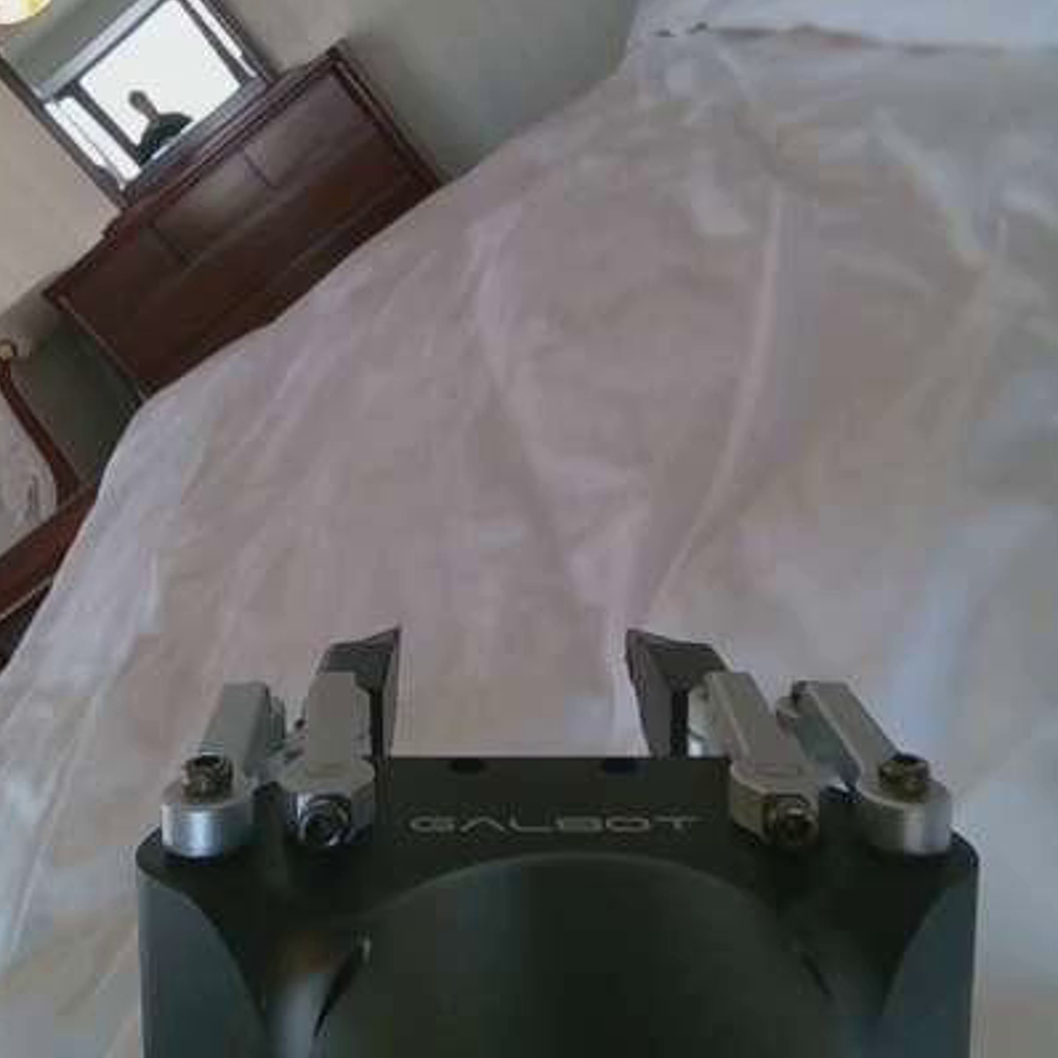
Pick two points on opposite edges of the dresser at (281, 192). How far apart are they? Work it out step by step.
Physical span ≈ 111.1 cm
Opposite edges: (96, 341), (384, 110)
Apparent span = √((384 − 96)² + (341 − 110)²) = 369 px
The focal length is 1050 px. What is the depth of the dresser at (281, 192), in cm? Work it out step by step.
Distance = focal length × physical span ÷ apparent span = 1050 × 111.1 ÷ 369 = 316.1 cm
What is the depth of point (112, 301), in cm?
312.1
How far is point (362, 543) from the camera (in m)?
0.738
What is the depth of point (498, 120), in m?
3.436
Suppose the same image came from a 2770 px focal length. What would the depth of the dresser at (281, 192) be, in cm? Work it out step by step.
Distance = focal length × physical span ÷ apparent span = 2770 × 111.1 ÷ 369 = 834.0 cm
